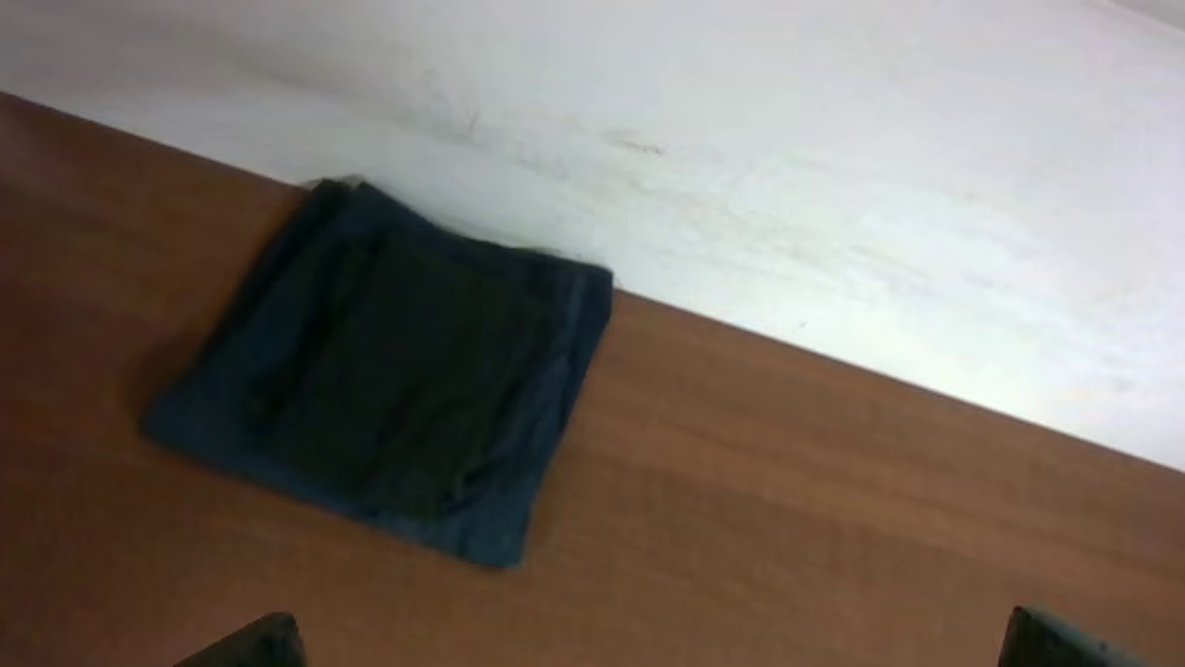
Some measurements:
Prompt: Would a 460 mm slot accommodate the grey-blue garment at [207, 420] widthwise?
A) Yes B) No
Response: A

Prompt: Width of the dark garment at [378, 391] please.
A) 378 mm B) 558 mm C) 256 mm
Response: C

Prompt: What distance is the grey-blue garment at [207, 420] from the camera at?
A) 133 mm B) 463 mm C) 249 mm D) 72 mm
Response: B

